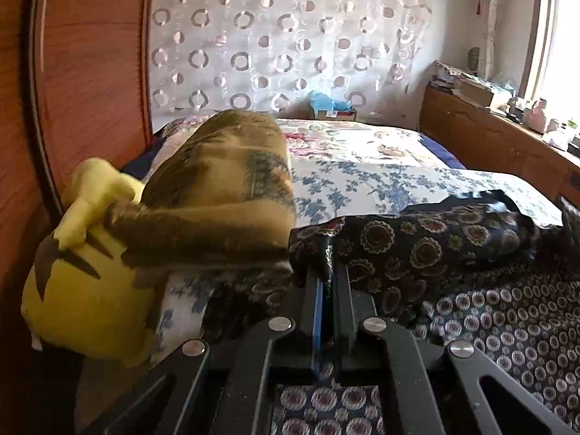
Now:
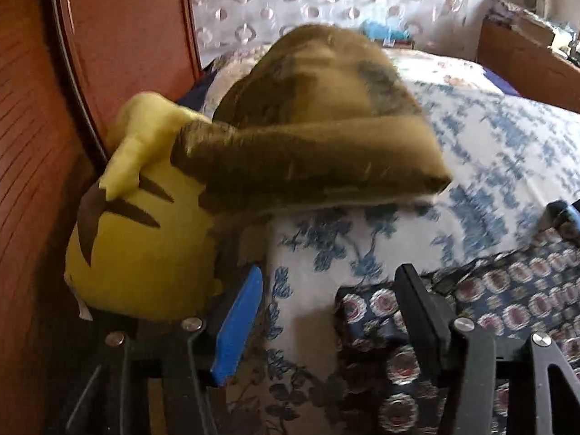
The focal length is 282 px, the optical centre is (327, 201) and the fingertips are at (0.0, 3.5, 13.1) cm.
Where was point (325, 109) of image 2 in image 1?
[210, 194]
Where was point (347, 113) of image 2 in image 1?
[224, 198]
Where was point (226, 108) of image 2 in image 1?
[150, 185]
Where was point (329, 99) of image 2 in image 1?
[216, 186]
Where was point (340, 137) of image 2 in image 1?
[211, 218]
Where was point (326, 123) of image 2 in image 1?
[205, 207]
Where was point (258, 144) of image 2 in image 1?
[154, 222]
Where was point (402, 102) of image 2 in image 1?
[270, 187]
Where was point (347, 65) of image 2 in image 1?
[240, 155]
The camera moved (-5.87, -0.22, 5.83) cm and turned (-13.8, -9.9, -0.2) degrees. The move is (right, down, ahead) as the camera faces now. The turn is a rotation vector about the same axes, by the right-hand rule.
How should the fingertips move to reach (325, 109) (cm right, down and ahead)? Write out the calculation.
In image 1: (210, 194)
Lens distortion: too large to triangulate
Depth by eye: about 17.4 cm
Right of the camera: about -0.1 cm
Down from the camera: about -5.9 cm
Offset = (right, down, depth) - fingertips = (-0.1, -5.9, 17.4) - (0.0, 3.5, 13.1) = (-0.1, -9.4, 4.3) cm
Between the fingers? no
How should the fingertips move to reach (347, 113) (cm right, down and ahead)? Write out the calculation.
In image 1: (224, 198)
Lens distortion: too large to triangulate
Depth by eye: about 17.0 cm
Right of the camera: about 1.3 cm
Down from the camera: about -5.6 cm
Offset = (right, down, depth) - fingertips = (1.3, -5.6, 17.0) - (0.0, 3.5, 13.1) = (1.3, -9.1, 3.9) cm
Between the fingers? no
